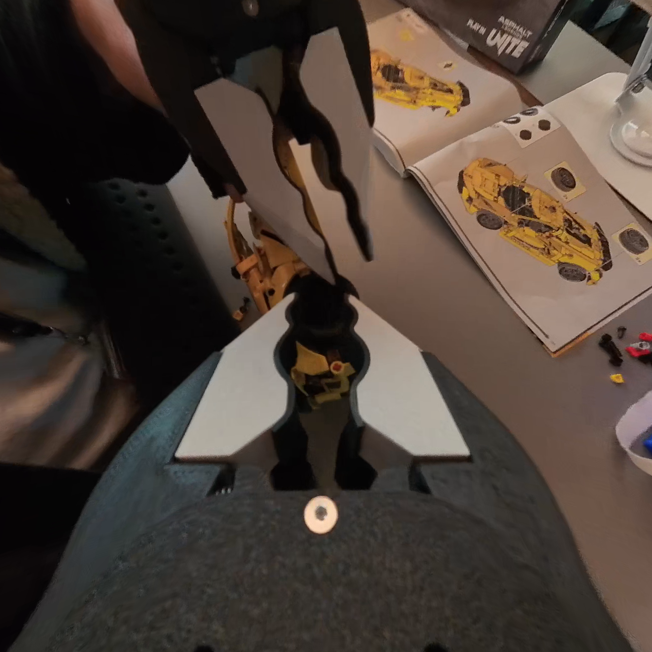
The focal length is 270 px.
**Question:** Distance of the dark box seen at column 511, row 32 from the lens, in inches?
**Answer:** The camera is 14.2 inches from the dark box seen at column 511, row 32.

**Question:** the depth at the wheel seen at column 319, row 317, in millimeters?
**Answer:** That's 155 millimeters.

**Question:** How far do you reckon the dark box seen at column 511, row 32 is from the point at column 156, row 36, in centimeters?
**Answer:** Somewhere around 48.9 centimeters.

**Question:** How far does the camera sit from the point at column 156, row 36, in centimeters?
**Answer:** About 10.2 centimeters.

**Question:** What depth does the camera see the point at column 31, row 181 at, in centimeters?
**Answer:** Somewhere near 22.9 centimeters.

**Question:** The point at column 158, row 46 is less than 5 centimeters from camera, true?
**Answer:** no

